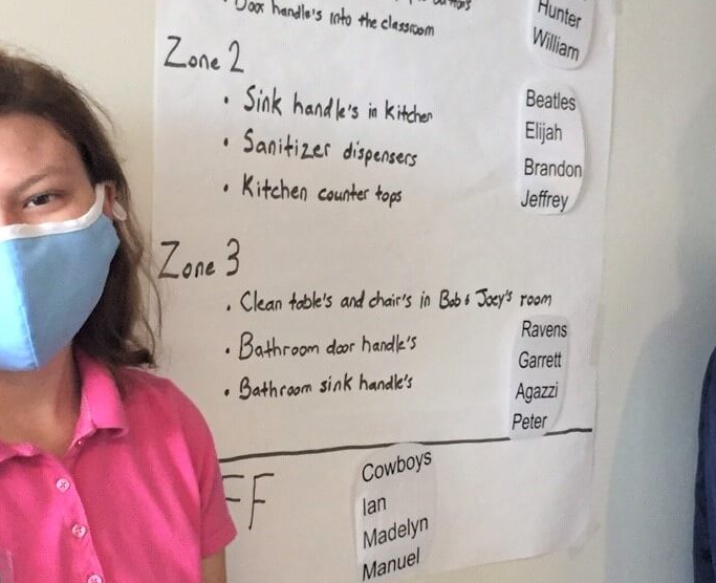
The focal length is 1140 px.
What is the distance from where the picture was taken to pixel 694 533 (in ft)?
5.67

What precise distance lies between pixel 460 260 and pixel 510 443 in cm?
28

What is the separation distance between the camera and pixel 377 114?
4.79ft

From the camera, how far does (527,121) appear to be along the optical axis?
1.60 m

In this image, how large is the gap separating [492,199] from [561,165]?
14 centimetres

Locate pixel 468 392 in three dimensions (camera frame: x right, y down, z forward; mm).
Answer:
(153, 140, 1576)

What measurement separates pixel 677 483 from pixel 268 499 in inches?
30.3

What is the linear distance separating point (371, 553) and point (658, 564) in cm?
58

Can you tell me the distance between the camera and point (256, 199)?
136 cm

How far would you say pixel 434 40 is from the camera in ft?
4.94

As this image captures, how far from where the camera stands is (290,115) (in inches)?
54.6

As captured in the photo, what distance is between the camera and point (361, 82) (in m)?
1.44

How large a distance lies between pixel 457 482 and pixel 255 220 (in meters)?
0.48

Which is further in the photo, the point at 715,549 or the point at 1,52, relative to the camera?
the point at 715,549

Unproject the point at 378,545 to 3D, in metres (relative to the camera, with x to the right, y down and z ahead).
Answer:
(0.03, 0.33, 1.49)

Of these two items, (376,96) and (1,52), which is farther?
(376,96)

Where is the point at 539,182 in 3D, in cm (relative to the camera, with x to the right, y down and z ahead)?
(26, -16, 162)

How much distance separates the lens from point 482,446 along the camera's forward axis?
1.60 meters

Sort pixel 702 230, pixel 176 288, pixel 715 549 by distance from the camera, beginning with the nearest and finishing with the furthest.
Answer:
pixel 176 288 < pixel 715 549 < pixel 702 230

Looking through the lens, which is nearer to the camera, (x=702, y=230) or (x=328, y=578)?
(x=328, y=578)

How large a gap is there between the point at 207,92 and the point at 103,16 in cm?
14

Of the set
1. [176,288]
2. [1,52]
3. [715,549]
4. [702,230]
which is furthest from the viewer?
[702,230]

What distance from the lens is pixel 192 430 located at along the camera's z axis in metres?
1.19
